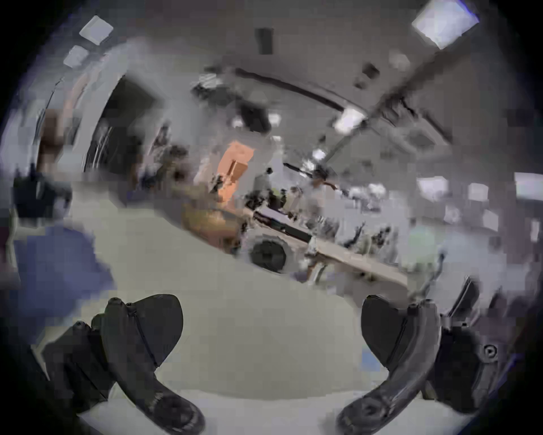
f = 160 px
The spot at pixel (218, 152) and the spot at pixel (395, 222): which of them is farther from the lens?
A) the spot at pixel (218, 152)
B) the spot at pixel (395, 222)
Answer: A
How much further away from here is the spot at pixel (224, 110) than the spot at pixel (261, 243)?
A) 3.7 m
B) 2.2 m
Answer: A
Need depth of the spot at pixel (216, 168) from the camera.
A) 1.7 m
B) 6.3 m
C) 2.6 m
D) 4.0 m
Answer: B
Camera-to-spot at pixel (238, 174) range?
A) 2.1 m
B) 6.3 m
C) 3.6 m
Answer: B
Quick one: depth of the spot at pixel (218, 252)?
A) 0.6 m
B) 1.0 m
Answer: B
